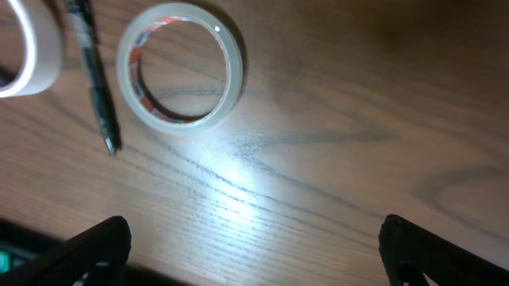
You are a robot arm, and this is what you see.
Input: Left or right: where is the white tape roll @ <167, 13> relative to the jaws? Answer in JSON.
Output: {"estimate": "left"}
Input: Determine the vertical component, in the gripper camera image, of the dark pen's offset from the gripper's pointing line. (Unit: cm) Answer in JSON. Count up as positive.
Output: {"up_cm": 2.0}
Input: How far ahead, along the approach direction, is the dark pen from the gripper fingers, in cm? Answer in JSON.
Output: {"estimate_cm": 13.1}
